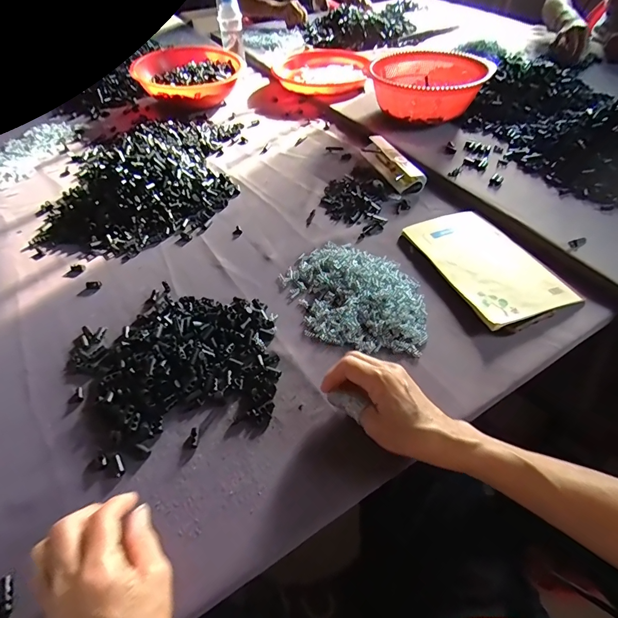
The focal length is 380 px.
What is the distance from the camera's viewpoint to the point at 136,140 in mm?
650

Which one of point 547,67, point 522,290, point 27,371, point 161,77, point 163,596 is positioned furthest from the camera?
point 161,77

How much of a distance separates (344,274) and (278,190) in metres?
0.266

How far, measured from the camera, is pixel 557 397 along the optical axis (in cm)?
72.6

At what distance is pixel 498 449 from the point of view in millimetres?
312

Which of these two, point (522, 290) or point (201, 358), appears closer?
point (201, 358)

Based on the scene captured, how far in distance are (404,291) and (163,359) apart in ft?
0.967

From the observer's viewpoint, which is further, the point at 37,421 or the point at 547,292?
the point at 547,292

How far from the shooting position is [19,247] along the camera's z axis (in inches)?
23.33

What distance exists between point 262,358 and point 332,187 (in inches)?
14.73

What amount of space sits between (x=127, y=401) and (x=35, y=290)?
0.891 feet

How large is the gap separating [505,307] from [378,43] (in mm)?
1092

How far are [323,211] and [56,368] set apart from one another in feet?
1.425

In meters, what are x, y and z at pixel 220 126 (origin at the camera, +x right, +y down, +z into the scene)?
(-0.195, -0.403, 0.847)

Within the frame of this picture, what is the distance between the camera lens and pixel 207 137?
80.7cm

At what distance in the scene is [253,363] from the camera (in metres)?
0.427

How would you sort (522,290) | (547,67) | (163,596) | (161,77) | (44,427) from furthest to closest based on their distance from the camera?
(161,77), (547,67), (522,290), (44,427), (163,596)

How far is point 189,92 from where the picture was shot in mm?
858

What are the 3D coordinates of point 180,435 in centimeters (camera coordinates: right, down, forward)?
(-12.8, 12.6, 38.2)

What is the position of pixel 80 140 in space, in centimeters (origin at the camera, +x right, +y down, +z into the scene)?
(-50.2, -37.0, 84.0)

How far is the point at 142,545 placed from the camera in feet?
0.945

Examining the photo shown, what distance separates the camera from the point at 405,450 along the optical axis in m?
0.324

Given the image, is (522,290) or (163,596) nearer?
(163,596)
